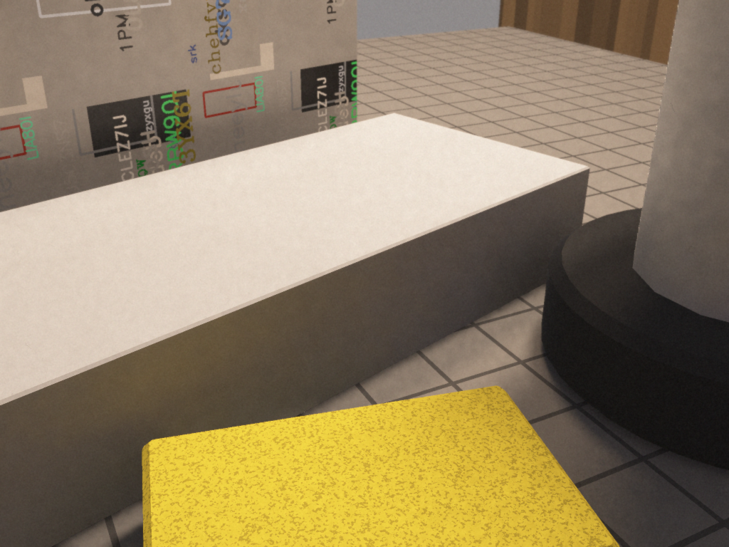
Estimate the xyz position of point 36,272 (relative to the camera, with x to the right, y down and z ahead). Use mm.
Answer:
(-100, 0, 235)

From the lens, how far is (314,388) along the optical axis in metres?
0.250

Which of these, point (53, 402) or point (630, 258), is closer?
point (53, 402)

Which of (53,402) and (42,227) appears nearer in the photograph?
(53,402)

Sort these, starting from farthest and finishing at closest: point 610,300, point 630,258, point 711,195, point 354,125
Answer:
point 354,125, point 630,258, point 610,300, point 711,195

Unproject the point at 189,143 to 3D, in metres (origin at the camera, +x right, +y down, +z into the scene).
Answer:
(-0.082, -0.061, 0.363)

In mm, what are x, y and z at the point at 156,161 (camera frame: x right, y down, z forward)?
(-95, -51, 355)

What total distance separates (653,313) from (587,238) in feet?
0.189

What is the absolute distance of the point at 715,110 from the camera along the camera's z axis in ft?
0.718

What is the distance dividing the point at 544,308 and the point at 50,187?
0.209 meters

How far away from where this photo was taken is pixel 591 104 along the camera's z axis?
60.8 cm

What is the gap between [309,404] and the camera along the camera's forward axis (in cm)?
25.1

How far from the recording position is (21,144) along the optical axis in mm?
312

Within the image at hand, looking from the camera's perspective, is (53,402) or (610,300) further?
(610,300)

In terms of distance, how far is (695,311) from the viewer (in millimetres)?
241

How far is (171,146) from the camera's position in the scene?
35.7 cm

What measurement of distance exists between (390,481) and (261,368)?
0.062 m

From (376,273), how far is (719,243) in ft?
0.341

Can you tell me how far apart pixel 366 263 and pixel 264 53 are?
0.170 meters

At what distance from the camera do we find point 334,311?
0.245 metres

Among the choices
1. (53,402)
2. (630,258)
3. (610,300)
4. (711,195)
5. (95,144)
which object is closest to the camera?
(53,402)

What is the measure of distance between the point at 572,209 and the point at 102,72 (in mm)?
206

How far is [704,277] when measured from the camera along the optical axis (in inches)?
9.25
